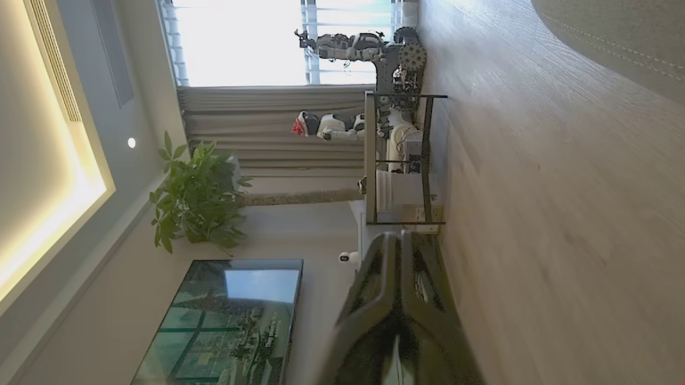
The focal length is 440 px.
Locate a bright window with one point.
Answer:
(271, 6)

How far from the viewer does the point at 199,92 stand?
397.9 centimetres

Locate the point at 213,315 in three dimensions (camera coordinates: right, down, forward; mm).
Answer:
(-733, 704, 2673)

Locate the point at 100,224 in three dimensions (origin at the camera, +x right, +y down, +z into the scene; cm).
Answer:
(-178.9, 23.1, 351.4)

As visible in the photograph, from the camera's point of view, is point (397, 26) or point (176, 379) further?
point (397, 26)

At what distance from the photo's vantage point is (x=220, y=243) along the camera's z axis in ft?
10.895

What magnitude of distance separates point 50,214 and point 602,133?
349.9cm

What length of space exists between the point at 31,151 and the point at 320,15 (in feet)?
7.544

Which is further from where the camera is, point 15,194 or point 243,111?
point 243,111

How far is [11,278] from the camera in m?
2.886

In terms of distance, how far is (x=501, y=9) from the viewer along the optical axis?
141.8 centimetres

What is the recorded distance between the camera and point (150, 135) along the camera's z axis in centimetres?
415.1

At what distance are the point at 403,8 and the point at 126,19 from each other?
7.364ft

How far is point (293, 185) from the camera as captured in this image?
361.0cm

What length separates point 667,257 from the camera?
0.643 metres

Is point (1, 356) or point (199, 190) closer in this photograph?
point (1, 356)

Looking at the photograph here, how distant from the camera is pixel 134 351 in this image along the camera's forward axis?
8.653 feet

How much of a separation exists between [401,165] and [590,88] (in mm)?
2039
